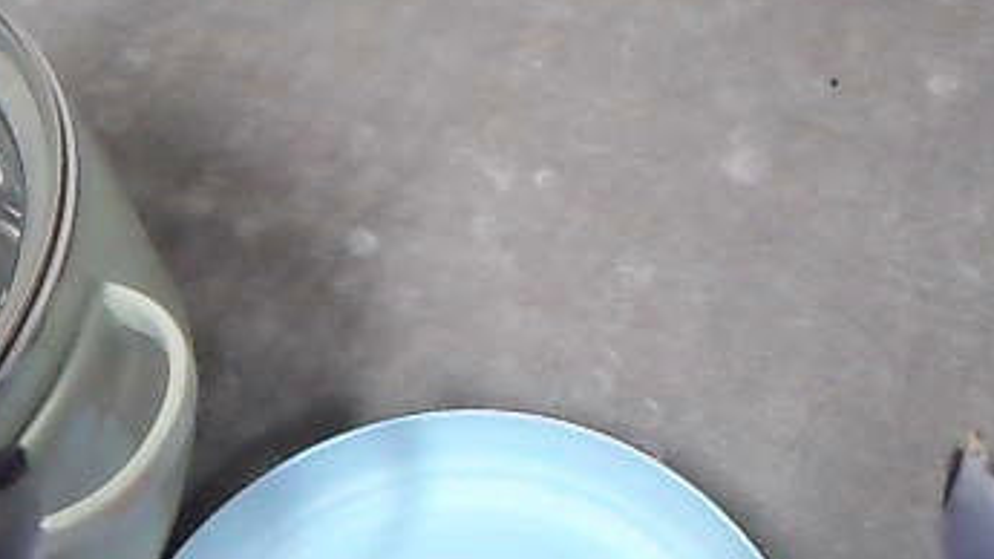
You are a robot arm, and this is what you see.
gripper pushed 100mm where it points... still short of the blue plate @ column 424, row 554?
yes
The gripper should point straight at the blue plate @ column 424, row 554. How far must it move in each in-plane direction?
left 21mm, down 163mm
